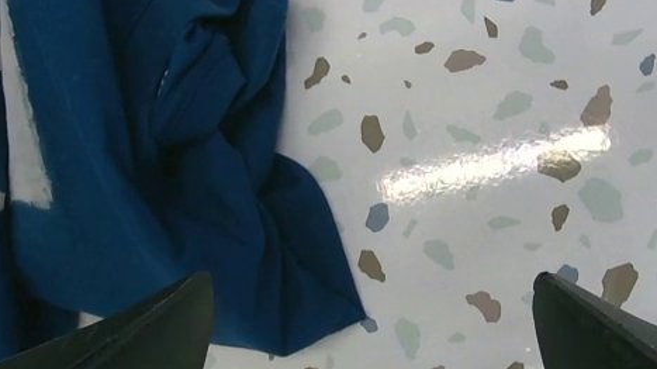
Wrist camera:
Question: Which side of the fingers is the cloth at <107, 121> on, and how far over in millimetres? A rough figure will do.
Answer: Relative to the jaws, the side-to-side position of the cloth at <107, 121> is 113 millimetres to the left.

Question: Along the gripper's pointing direction, how far is the fingertip plane from the cloth at <107, 121> in millimetres? A rough figure will do.
Answer: Moving straight along its axis, the tool tip reaches the level of the cloth at <107, 121> after 99 millimetres.

